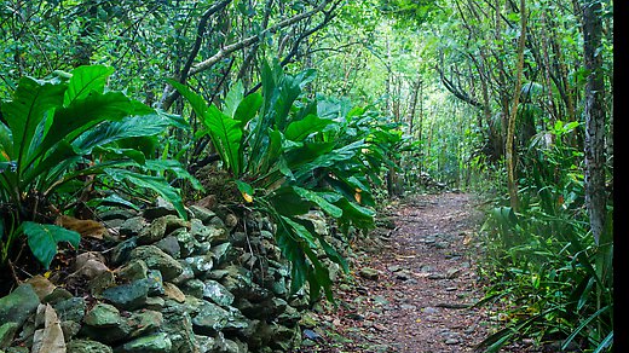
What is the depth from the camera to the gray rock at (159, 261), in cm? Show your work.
Edges: (135, 248), (179, 276)
Actual span parallel to the image plane ≈ 22.6 cm
Span in pixels = √((179 − 135)² + (276 − 248)²) = 52 px
Focal length ≈ 500 px
Depth = focal length × actual span ÷ span in pixels = 500 × 22.6 ÷ 52 = 217.3 cm
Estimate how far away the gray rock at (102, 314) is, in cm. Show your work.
Edges: (83, 317), (123, 320)
Actual span parallel to the image plane ≈ 13.7 cm
Span in pixels = √((123 − 83)² + (320 − 317)²) = 40 px
Depth = focal length × actual span ÷ span in pixels = 500 × 13.7 ÷ 40 = 171.2 cm
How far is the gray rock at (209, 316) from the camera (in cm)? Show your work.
Edges: (190, 315), (228, 315)
Actual span parallel to the image plane ≈ 17.0 cm
Span in pixels = 228 − 190 = 38 px
Depth = focal length × actual span ÷ span in pixels = 500 × 17.0 ÷ 38 = 223.7 cm
